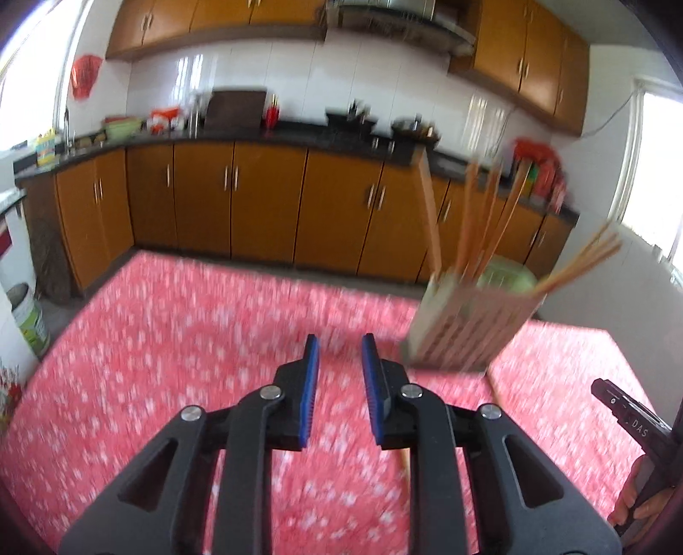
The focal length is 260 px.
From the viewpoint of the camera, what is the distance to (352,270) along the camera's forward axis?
158.7 cm

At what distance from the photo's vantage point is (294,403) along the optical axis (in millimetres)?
74

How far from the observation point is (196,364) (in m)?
0.252

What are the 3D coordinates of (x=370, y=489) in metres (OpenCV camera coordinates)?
(0.027, 0.190, 0.178)

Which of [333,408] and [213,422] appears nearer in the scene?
[213,422]

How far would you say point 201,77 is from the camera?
4.273 ft

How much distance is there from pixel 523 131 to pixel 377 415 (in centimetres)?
247.7

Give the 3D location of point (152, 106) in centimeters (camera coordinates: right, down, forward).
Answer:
(-151.4, -139.1, 134.8)

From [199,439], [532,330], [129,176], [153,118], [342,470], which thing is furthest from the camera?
[153,118]

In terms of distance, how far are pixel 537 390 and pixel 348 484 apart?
0.324 metres

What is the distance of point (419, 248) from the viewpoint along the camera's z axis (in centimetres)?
151.1

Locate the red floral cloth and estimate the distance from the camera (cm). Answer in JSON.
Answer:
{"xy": [171, 342], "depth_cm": 26.5}

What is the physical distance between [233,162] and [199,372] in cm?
124.2

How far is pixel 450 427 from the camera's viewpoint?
0.059 m

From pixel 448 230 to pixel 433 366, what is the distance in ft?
4.286

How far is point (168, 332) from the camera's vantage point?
274 millimetres

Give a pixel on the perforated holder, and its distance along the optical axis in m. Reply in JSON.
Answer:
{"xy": [465, 329], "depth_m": 0.266}

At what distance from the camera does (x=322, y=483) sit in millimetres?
178

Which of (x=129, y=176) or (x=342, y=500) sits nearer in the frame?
(x=342, y=500)
